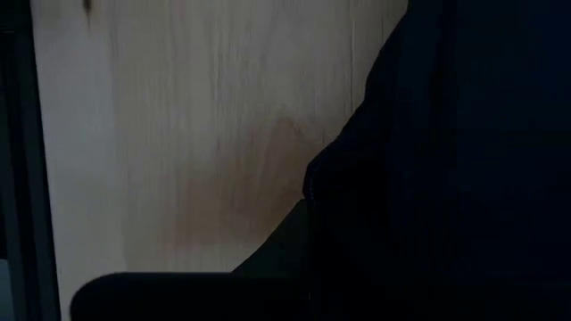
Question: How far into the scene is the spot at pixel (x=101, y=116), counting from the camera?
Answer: about 126 millimeters

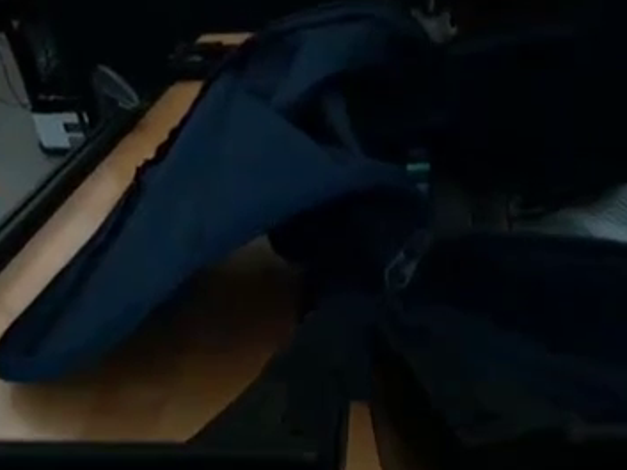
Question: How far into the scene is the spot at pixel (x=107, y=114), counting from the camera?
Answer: about 653 millimeters

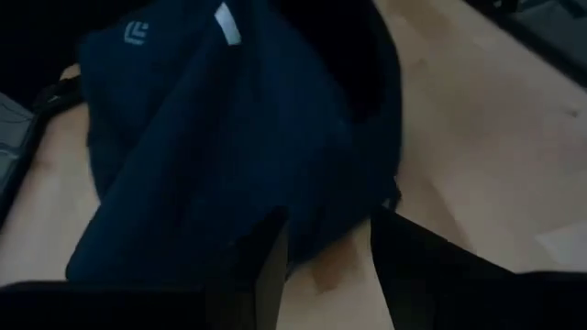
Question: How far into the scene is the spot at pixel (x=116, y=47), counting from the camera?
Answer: about 316 millimeters

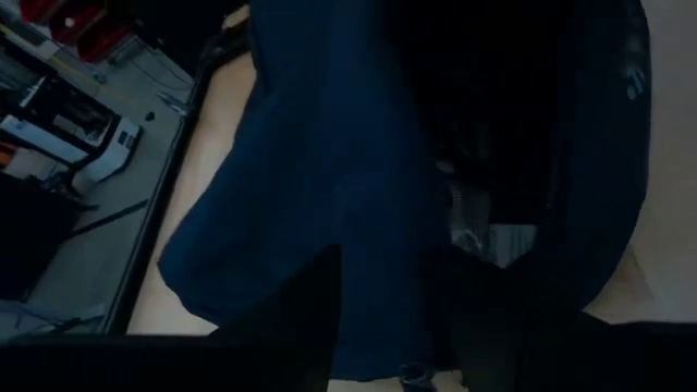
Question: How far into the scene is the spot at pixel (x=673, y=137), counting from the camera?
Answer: about 212 millimeters

